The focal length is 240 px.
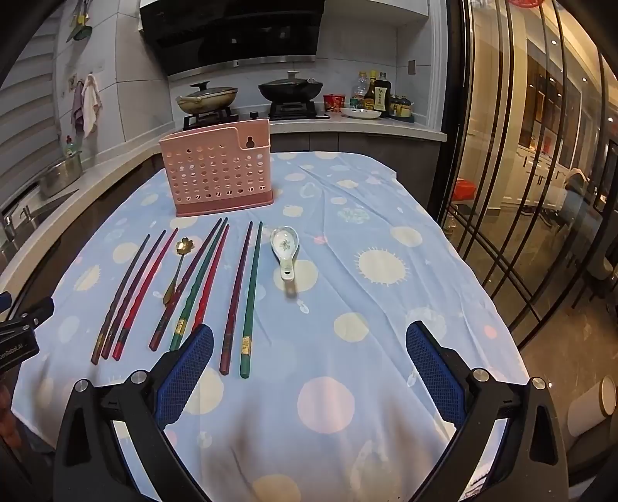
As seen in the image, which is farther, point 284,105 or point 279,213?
point 284,105

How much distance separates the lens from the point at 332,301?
247mm

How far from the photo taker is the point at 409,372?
0.598 ft

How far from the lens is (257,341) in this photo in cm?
20.9

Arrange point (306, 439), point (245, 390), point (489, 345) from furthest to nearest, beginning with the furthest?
point (489, 345) → point (245, 390) → point (306, 439)

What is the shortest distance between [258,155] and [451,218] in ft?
3.697

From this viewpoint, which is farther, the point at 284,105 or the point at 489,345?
the point at 284,105

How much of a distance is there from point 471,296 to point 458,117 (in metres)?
1.070

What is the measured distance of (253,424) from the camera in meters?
0.148

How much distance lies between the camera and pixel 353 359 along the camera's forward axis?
0.195 meters

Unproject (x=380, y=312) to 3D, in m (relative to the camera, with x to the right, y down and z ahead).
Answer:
(0.072, 0.054, 0.236)

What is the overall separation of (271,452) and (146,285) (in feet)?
0.809

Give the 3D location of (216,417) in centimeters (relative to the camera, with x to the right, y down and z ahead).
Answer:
(-7.5, 12.6, 15.0)

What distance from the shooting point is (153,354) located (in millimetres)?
186

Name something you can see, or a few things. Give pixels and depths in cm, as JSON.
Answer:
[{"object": "pink holder", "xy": [218, 173], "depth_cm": 35.3}, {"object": "tablecloth", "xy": [386, 347], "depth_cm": 20.3}]

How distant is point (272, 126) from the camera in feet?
2.694

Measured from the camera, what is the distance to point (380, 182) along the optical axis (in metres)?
0.497

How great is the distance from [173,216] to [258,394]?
1.170 feet
